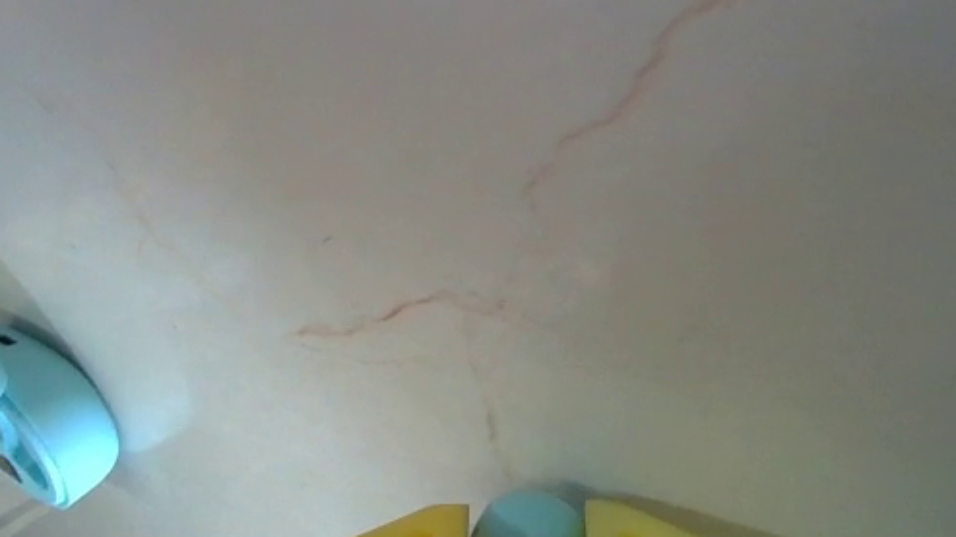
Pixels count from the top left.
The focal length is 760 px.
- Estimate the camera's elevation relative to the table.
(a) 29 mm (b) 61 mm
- b
